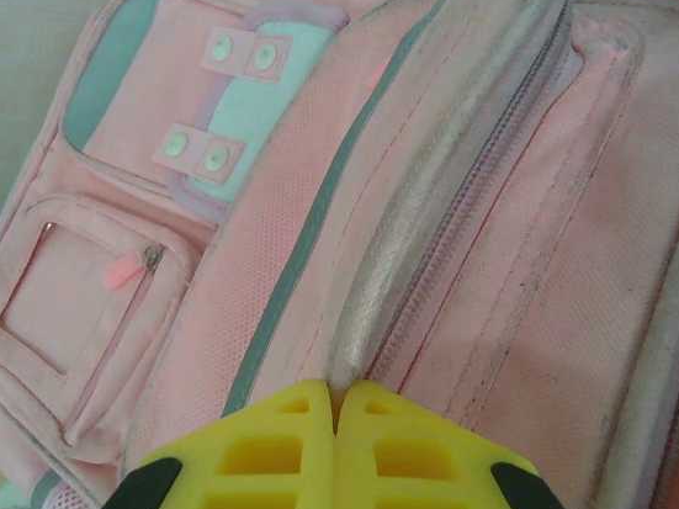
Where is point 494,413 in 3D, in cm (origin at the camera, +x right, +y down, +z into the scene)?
(3.5, 3.6, 10.9)

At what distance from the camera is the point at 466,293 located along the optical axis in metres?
0.107

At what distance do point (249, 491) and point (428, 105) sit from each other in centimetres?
7.5

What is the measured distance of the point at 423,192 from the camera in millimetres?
89

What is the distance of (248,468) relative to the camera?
2.80 inches

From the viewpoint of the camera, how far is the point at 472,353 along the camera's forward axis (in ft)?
0.355

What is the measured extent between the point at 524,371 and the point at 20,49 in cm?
38.2

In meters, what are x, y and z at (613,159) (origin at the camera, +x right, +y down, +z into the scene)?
(0.068, -0.024, 0.121)

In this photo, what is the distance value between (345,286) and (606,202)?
72mm

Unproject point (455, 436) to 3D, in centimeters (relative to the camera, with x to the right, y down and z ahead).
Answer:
(1.7, 2.7, 7.0)

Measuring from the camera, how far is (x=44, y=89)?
0.359 metres

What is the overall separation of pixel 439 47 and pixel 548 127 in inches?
1.36

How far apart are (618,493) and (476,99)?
0.085 meters

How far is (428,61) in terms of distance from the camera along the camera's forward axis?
0.103 m

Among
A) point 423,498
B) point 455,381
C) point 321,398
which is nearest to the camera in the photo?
point 423,498

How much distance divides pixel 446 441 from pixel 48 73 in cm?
39.9

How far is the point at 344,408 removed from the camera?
7.8 centimetres

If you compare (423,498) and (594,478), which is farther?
(594,478)

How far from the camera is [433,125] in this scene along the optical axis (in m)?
0.093

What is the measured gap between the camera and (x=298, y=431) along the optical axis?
0.071 meters

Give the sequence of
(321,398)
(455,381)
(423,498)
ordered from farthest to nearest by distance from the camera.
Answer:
(455,381)
(321,398)
(423,498)

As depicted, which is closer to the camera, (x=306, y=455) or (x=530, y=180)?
(x=306, y=455)

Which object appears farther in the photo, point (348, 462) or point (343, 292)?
point (343, 292)
